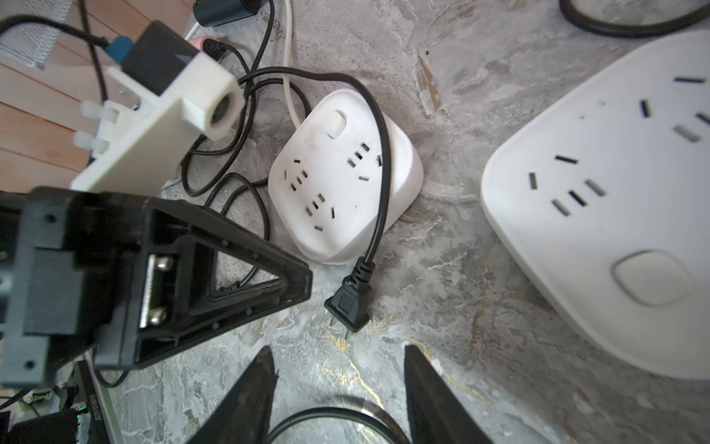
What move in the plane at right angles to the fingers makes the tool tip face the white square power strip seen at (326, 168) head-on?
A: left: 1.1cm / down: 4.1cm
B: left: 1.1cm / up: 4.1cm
B: left: 1.1cm / up: 4.1cm
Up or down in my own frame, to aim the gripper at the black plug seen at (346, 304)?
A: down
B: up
A: down
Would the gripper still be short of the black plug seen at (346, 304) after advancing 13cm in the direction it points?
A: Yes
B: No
B: No
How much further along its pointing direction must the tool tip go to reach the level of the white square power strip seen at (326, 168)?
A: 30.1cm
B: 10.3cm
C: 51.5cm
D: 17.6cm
B: 10.3cm
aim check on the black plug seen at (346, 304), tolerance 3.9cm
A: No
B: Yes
B: Yes
